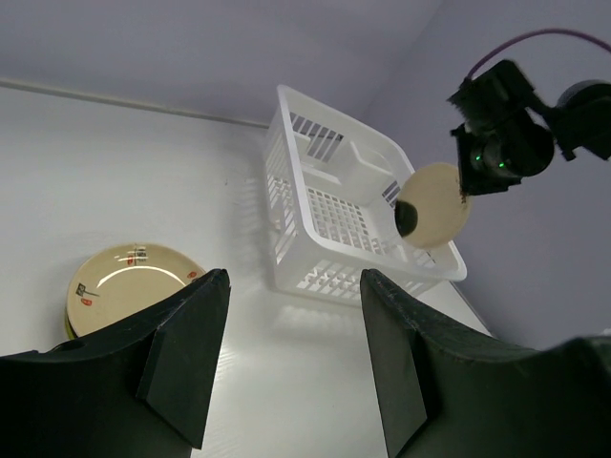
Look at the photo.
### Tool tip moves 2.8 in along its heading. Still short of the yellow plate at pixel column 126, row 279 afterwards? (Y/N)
Y

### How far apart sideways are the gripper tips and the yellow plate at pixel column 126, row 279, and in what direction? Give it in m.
Maybe 0.193 m to the left.

